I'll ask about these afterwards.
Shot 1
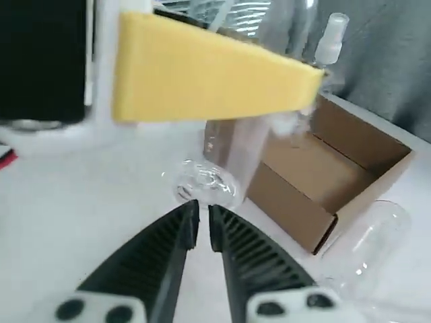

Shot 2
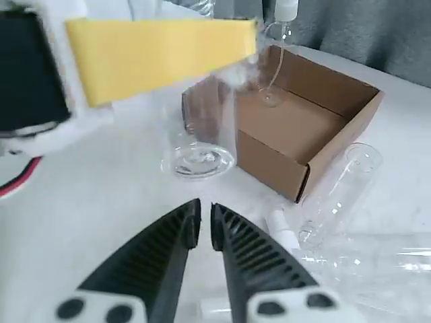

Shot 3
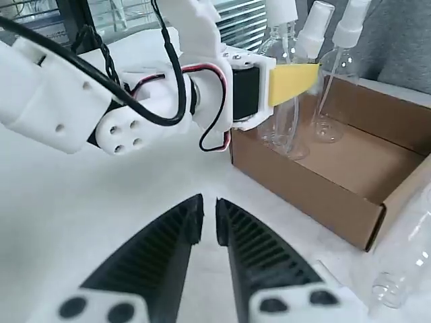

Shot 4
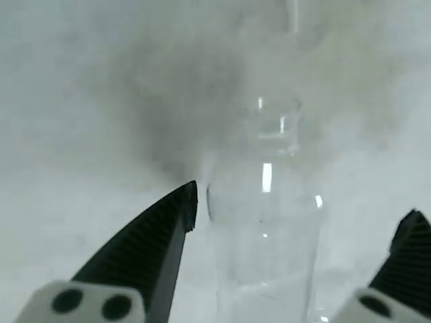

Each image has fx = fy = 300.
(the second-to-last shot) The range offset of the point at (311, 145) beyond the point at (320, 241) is 9.4 cm.
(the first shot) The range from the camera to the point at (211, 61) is 7.0 cm.
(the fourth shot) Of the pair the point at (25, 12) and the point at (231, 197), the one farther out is the point at (231, 197).
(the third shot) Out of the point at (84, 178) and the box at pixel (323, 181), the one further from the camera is the point at (84, 178).
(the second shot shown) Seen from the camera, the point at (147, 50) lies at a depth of 9.0 cm.
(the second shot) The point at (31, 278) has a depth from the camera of 23.6 cm.
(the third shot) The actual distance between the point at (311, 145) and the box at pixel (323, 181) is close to 11.9 cm.
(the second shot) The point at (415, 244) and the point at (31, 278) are 31.6 cm apart.
